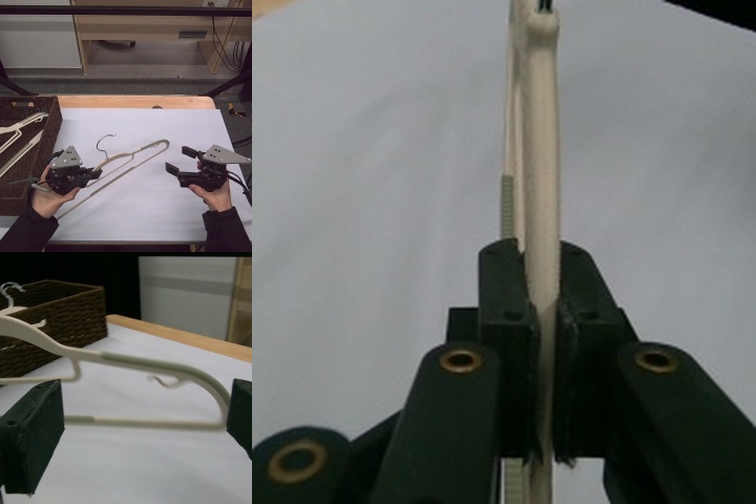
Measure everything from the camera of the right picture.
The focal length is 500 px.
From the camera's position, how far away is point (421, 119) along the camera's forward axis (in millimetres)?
351

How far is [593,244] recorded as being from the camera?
0.297 metres

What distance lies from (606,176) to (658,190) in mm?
33

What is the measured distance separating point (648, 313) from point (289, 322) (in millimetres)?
186

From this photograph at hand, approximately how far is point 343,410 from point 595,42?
360mm

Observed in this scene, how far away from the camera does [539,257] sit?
0.085 meters

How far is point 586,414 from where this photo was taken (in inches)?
3.00

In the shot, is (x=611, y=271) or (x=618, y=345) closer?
(x=618, y=345)

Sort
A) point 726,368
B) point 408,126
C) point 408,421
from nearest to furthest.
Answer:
point 408,421, point 726,368, point 408,126

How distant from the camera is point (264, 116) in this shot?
1.110 ft

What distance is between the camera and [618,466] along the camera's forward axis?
7.2 centimetres

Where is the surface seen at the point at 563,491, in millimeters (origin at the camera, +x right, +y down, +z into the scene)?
(25, 101, 212)

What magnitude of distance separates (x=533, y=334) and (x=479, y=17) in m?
0.428

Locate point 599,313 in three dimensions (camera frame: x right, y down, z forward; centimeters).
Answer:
(1.5, 0.9, 7.8)

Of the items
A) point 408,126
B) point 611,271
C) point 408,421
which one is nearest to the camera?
point 408,421

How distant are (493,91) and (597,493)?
0.923 feet

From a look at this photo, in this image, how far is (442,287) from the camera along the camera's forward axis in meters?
0.268

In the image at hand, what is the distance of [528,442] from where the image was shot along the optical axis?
0.079 metres

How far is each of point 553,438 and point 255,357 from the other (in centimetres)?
20.0

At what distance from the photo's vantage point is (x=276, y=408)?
0.724 feet

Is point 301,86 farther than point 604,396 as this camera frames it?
Yes

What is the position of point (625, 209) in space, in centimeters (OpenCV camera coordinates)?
(7.5, -2.7, 31.6)
